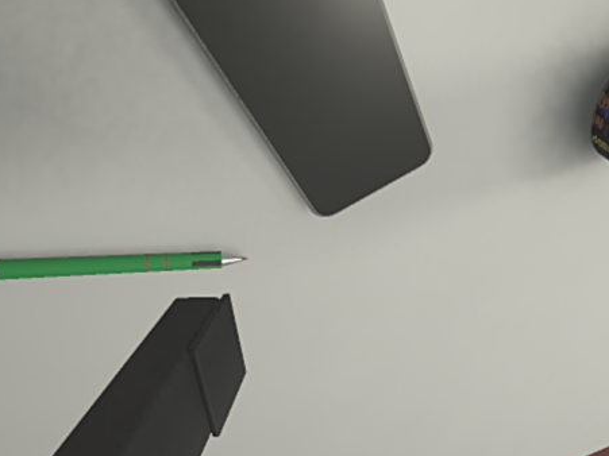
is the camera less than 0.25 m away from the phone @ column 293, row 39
Yes.

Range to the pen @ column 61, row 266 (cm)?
Around 21.5 cm.

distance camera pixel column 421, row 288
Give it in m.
0.293 m.

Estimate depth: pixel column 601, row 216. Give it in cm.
It's roughly 29.7 cm from the lens.

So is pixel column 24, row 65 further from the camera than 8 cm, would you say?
Yes.

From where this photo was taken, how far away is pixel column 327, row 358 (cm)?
Estimated at 31.2 cm.

